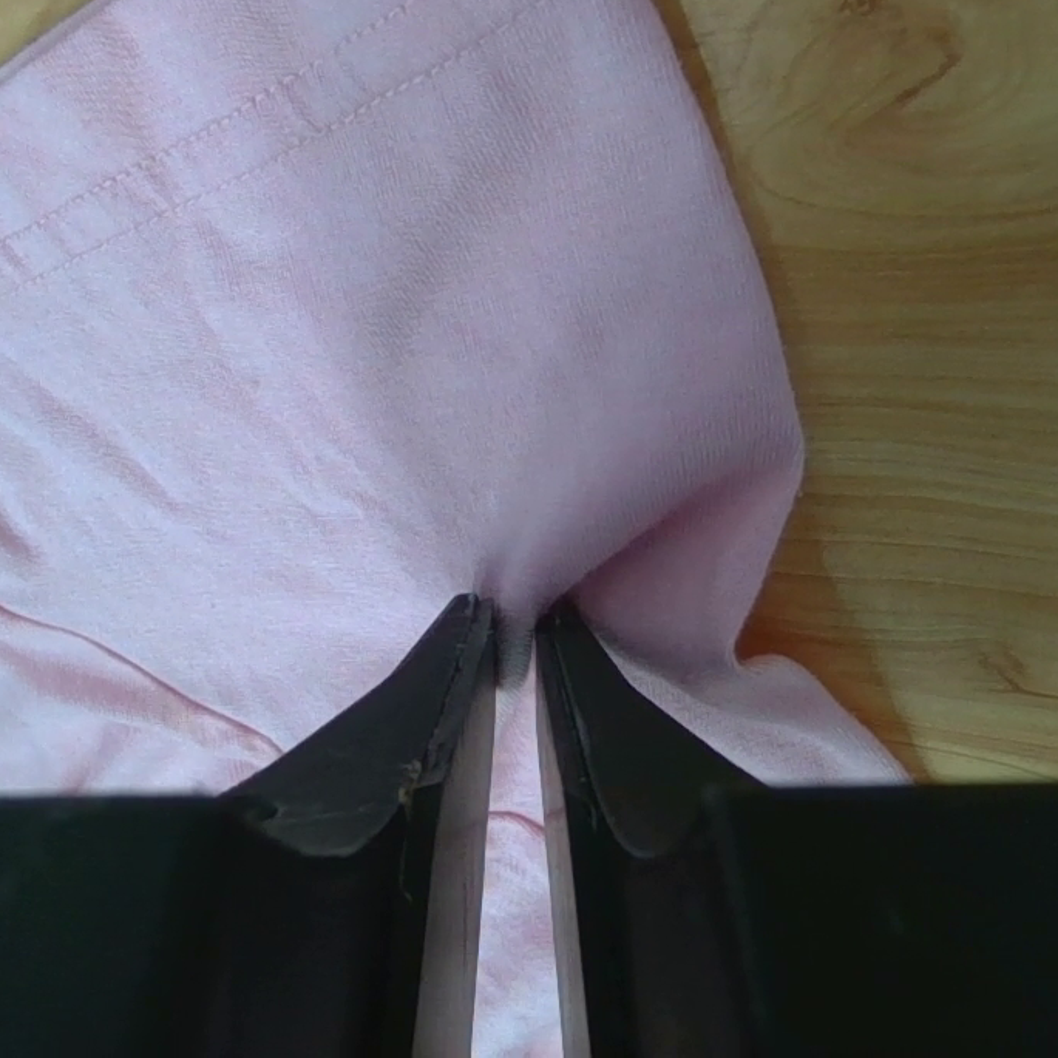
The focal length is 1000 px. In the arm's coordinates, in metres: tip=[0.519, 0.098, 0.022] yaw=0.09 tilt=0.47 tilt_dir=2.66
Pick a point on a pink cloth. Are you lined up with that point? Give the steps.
Pink cloth: pixel (277, 322)
Going straight down, the gripper lands at: (511, 613)
Offset right in the image ≈ -0.032 m
Offset up in the image ≈ 0.043 m
Image right, in the arm's axes = (cos(yaw), sin(yaw)) = (cos(0.09), sin(0.09)) = (0.996, 0.090)
Image up, in the arm's axes = (-sin(yaw), cos(yaw)) = (-0.090, 0.996)
Move = offset right × image right + offset up × image up = -0.032 × (0.996, 0.090) + 0.043 × (-0.090, 0.996) = (-0.036, 0.040) m
Target = tip + move = (0.519, 0.098) + (-0.036, 0.040) = (0.483, 0.138) m
Distance to move = √((-0.036)² + 0.040²) = 0.054 m
Lined up (within 0.02 m)? 0.054 ≥ 0.02, so no
